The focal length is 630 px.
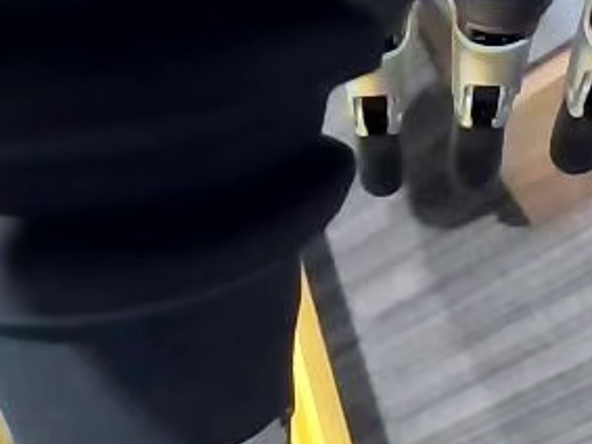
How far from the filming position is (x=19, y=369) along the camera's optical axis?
58 mm

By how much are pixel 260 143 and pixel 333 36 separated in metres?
0.01

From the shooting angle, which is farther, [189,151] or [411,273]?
[411,273]

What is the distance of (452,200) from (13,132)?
729mm

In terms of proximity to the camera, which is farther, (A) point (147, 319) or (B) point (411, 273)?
(B) point (411, 273)

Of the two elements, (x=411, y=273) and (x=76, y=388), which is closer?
(x=76, y=388)

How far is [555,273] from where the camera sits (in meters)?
0.64

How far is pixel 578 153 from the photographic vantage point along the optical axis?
0.15m

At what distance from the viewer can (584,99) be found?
0.437 feet

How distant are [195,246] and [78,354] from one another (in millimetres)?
14

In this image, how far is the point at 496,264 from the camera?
0.68 metres

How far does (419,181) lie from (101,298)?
0.76 meters

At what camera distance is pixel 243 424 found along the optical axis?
62mm

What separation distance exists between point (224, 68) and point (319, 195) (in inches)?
0.58

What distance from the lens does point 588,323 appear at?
1.948 feet

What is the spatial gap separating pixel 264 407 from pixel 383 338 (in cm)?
68.0

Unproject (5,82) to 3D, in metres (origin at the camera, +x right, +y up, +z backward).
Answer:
(-0.019, 0.009, -0.048)

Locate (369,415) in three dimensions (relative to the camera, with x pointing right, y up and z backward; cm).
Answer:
(8.2, -21.7, -69.6)

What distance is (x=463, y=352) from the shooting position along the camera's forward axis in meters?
0.66

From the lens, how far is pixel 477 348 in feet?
2.14

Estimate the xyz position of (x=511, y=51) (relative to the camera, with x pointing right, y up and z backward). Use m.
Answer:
(0.045, 0.035, -0.133)
